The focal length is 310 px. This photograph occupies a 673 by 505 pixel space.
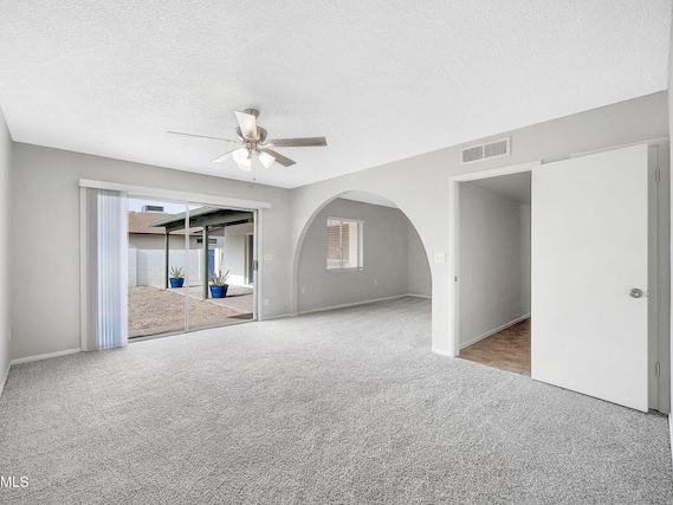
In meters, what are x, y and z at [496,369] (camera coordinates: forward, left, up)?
(3.38, -1.68, -1.24)

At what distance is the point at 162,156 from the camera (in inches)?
156

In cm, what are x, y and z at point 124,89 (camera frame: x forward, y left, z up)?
(233, 165, 127)

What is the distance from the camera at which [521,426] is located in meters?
2.29

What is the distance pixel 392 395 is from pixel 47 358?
3.93 metres

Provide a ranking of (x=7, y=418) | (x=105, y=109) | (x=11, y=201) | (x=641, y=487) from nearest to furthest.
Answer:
(x=641, y=487) → (x=7, y=418) → (x=105, y=109) → (x=11, y=201)

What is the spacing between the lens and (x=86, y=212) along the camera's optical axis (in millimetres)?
3762

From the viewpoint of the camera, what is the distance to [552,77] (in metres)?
2.32

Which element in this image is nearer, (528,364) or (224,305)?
(528,364)

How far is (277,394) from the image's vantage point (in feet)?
8.83

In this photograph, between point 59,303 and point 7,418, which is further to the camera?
point 59,303

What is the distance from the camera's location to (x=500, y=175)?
11.9 feet

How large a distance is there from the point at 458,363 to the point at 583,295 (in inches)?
54.9

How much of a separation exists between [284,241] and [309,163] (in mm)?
2006

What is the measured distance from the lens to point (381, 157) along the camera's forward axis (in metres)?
4.20

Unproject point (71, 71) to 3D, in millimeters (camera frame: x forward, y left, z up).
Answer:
(2092, 1868, 1274)

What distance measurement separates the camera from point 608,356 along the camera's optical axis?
105 inches

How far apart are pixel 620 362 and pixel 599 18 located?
97.3 inches

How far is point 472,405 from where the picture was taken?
2590 millimetres

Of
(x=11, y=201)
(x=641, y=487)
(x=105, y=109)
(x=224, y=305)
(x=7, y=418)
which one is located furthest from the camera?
(x=224, y=305)

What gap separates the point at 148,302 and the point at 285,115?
6.19 metres

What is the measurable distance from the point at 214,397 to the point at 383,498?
1.64 m

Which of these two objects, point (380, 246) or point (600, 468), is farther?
point (380, 246)
